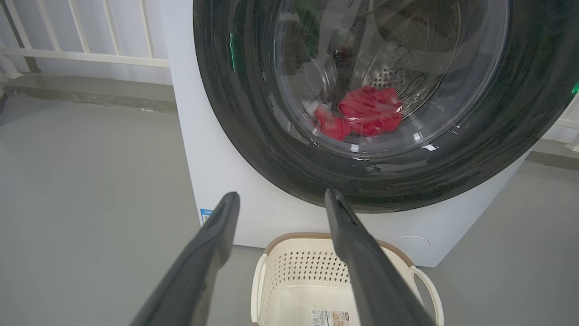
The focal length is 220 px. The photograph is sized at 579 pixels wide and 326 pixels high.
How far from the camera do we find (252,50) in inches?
11.22

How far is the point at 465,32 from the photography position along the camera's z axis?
0.920 ft

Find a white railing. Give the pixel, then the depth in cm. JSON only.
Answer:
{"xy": [90, 54], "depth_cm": 105.6}

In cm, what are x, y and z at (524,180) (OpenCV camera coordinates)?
(104.9, 10.1, 94.3)

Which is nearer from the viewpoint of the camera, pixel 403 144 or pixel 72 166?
pixel 403 144

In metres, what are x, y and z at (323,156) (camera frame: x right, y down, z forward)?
(0.055, -0.002, 0.352)

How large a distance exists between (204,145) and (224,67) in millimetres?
146

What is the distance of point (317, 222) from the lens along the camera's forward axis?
461mm

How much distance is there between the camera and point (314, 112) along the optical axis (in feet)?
1.328

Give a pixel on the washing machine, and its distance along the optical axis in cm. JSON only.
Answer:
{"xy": [212, 158], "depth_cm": 38.9}

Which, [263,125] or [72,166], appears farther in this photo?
[72,166]

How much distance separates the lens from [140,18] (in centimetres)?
97.1

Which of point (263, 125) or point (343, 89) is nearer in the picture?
point (263, 125)

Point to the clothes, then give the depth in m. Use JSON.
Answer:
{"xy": [366, 112], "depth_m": 0.408}

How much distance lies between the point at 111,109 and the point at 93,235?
847mm

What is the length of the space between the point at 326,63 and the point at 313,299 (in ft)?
1.488

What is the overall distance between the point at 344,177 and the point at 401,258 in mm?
203

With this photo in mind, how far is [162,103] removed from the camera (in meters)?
1.099

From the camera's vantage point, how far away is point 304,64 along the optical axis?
34.5cm

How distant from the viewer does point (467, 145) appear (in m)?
0.309
